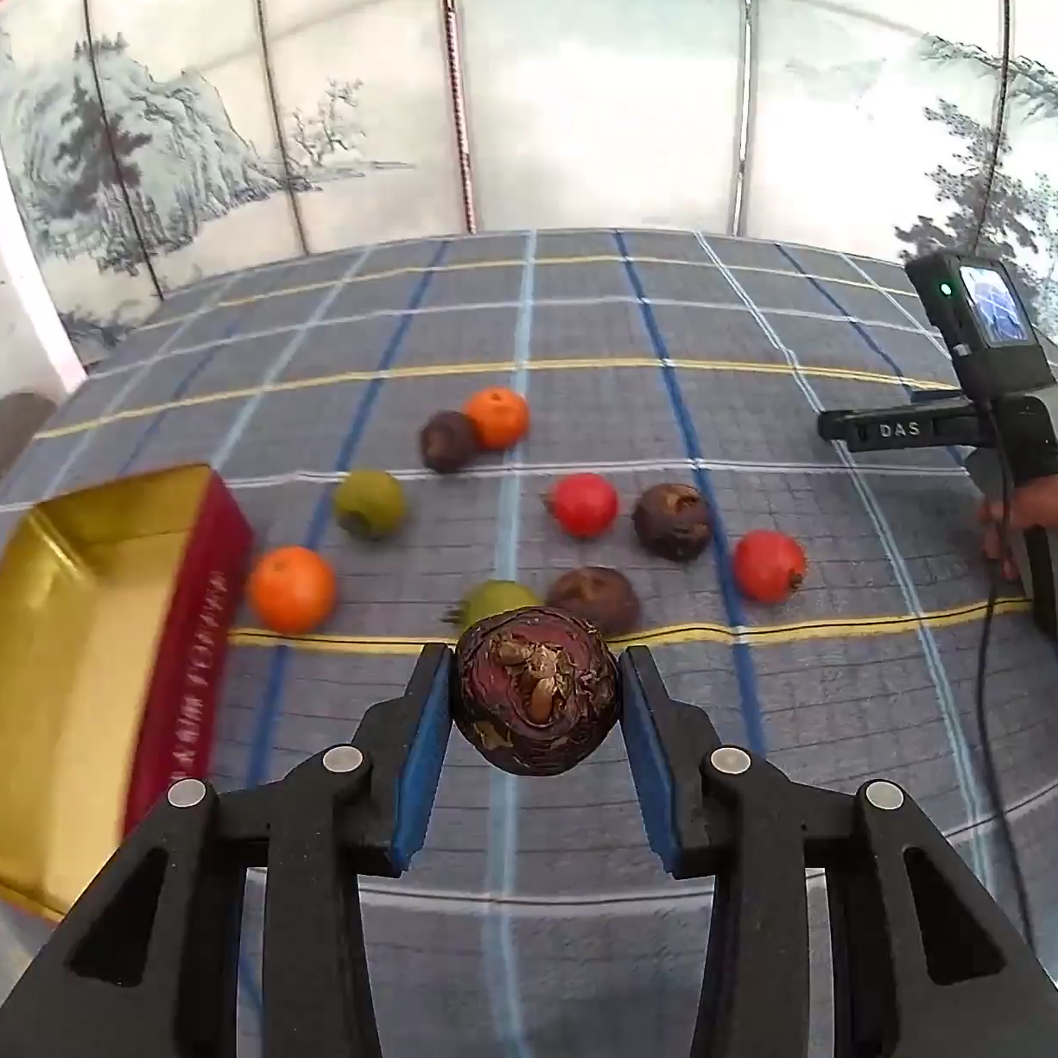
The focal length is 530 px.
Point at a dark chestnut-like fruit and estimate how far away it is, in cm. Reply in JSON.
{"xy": [600, 596], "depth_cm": 20.9}
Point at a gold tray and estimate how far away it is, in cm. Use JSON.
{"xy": [101, 592], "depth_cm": 24.4}
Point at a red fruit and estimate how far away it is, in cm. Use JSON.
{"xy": [769, 564], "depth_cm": 20.6}
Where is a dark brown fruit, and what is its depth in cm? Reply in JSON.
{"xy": [533, 700], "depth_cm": 10.1}
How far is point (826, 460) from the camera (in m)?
0.285
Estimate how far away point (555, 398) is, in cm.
33.3
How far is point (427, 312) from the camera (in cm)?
43.4
